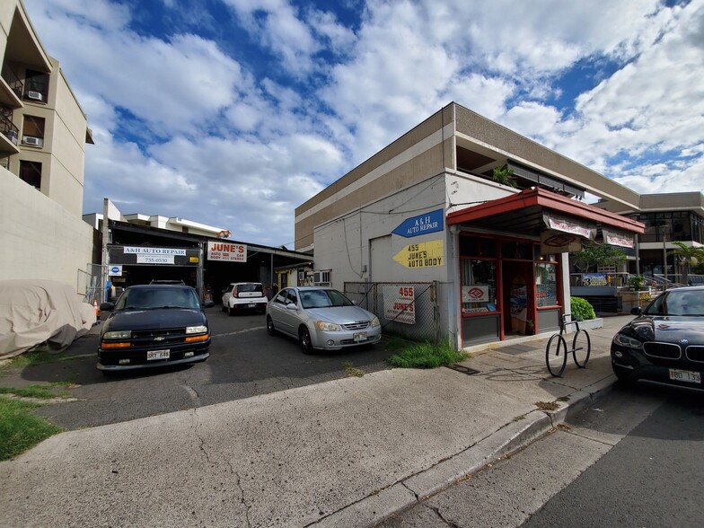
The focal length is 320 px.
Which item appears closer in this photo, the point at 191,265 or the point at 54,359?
the point at 54,359

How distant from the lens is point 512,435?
358 centimetres

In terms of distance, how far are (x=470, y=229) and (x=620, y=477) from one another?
5.47 meters

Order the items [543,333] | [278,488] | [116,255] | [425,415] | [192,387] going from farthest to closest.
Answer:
[116,255]
[543,333]
[192,387]
[425,415]
[278,488]

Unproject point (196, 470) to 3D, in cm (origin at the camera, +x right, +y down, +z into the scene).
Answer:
(-141, 186, 285)

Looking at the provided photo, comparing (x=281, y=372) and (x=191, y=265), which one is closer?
(x=281, y=372)

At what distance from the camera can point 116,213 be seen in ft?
84.7

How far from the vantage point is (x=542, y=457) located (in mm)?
3330

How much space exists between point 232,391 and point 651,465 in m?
5.13

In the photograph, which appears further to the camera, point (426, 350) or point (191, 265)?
point (191, 265)

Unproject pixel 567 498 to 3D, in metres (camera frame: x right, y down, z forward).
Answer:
(1.79, 1.96, 2.63)

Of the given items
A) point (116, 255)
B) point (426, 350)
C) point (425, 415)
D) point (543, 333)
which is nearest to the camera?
point (425, 415)

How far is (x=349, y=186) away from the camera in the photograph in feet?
88.1

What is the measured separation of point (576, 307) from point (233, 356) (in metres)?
11.0

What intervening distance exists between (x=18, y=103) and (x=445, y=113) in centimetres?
2294

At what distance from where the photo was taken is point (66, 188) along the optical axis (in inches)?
818

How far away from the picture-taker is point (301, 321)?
7.43 meters

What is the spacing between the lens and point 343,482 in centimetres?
274

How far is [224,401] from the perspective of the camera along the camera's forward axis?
445cm

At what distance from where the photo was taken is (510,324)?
31.3 feet

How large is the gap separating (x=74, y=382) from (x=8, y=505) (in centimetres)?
366

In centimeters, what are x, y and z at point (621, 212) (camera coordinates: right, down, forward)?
(2601, -498, 3044)

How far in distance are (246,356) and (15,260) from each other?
8.56 metres
